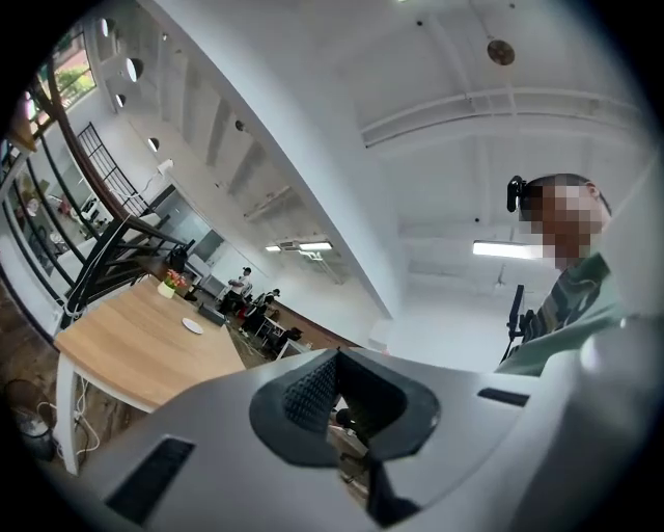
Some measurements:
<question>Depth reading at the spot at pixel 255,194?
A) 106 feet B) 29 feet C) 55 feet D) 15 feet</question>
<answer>D) 15 feet</answer>
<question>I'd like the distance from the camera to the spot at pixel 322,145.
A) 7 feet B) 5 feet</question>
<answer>B) 5 feet</answer>
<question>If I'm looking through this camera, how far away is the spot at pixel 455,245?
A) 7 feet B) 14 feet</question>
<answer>A) 7 feet</answer>
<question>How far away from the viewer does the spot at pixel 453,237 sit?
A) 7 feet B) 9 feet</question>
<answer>A) 7 feet</answer>
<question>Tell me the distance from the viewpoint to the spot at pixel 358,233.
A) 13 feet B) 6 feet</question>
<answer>B) 6 feet</answer>
